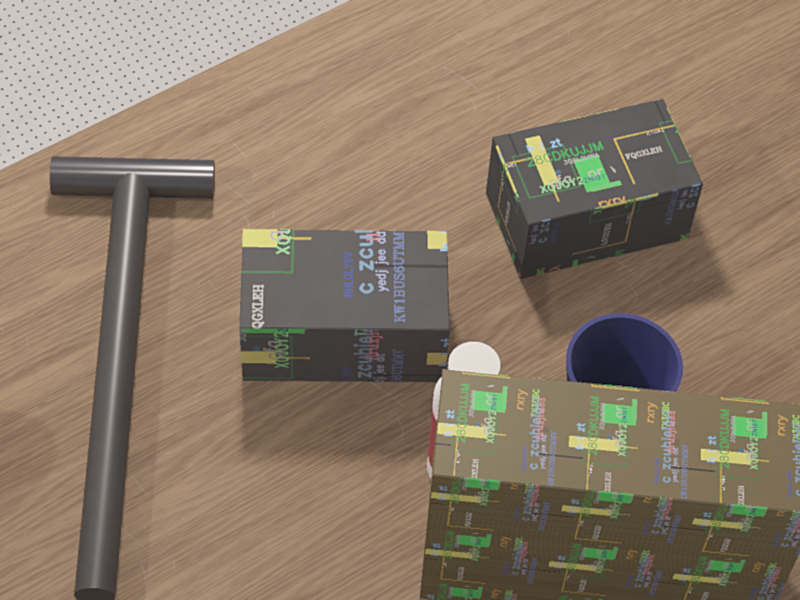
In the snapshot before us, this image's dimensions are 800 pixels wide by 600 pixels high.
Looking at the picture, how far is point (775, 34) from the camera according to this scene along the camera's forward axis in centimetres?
147.4

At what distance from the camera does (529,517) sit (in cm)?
111.7

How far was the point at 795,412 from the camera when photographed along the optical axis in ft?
3.655

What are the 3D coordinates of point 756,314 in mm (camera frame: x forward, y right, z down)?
(1342, 239, 10)

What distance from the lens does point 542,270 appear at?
1349 millimetres

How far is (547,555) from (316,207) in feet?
1.106

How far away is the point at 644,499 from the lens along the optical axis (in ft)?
3.562

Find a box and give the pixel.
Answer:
(592, 188)

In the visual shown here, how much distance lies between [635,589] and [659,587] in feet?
0.048

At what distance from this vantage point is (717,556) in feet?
3.727

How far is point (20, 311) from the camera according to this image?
1324 mm

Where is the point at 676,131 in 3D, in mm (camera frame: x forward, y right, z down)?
(1340, 185, -113)

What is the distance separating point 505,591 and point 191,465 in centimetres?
21.7

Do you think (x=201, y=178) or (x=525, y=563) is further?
(x=201, y=178)

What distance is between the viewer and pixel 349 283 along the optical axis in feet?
4.151

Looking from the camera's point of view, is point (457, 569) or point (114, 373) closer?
point (457, 569)

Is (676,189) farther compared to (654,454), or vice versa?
(676,189)

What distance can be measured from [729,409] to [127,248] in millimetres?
430
